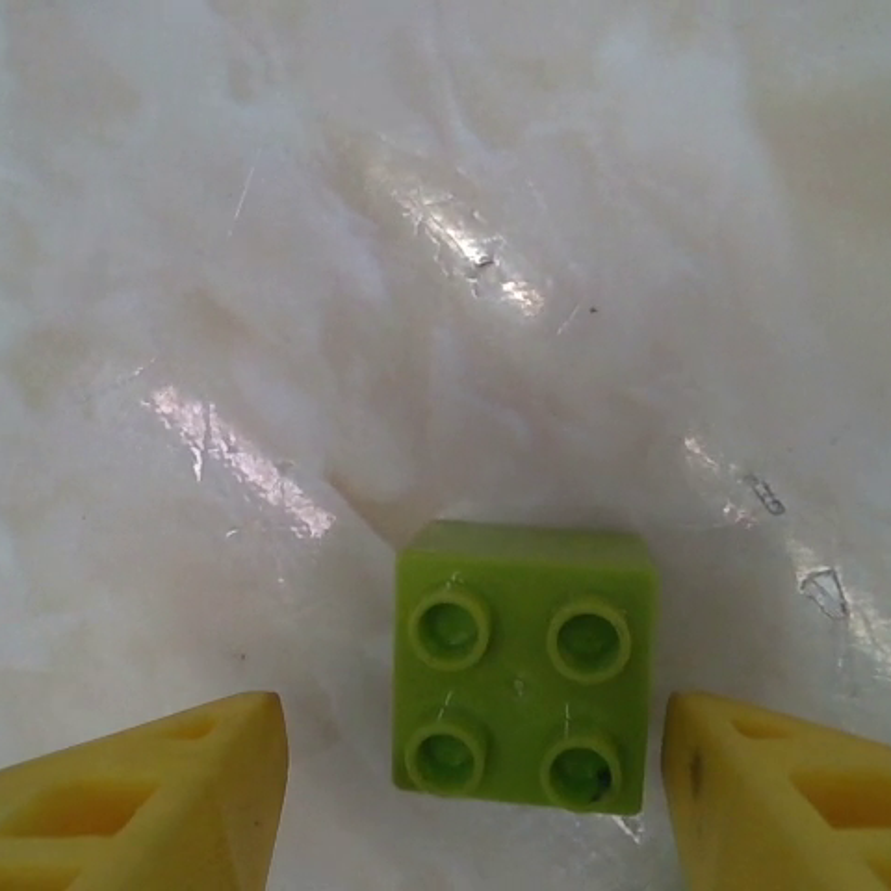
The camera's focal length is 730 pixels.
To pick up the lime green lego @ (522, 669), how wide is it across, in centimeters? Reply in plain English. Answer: Width-wise, the lime green lego @ (522, 669) comes in at 3.1 cm.
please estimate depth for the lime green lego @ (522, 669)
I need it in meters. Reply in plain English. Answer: The range from the camera to the lime green lego @ (522, 669) is 0.087 m.
